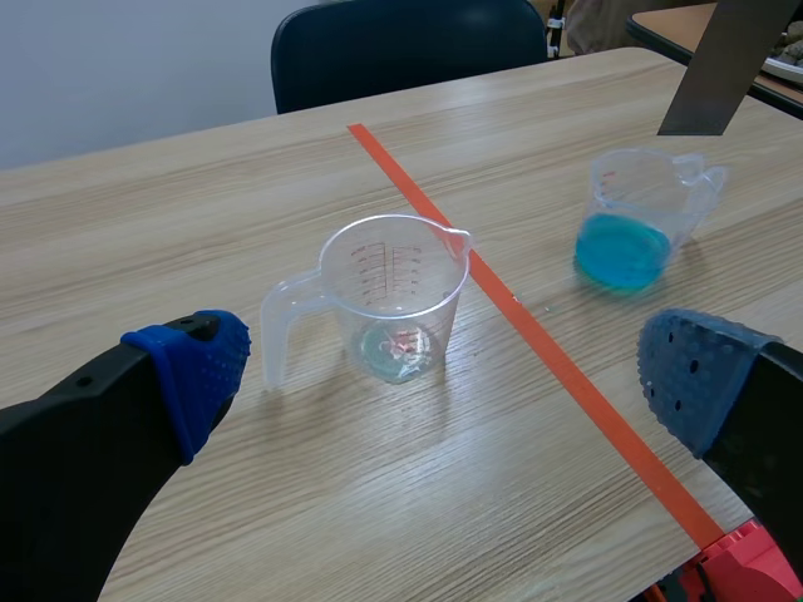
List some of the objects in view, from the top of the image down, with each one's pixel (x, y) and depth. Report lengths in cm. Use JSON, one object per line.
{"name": "dark blue chair", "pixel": [326, 54], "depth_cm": 67.1}
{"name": "clear plastic measuring cup", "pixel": [645, 205], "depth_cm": 43.3}
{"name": "clear plastic measuring cup", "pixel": [393, 284], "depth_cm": 37.0}
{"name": "orange tape strip", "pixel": [691, 517], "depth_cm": 29.5}

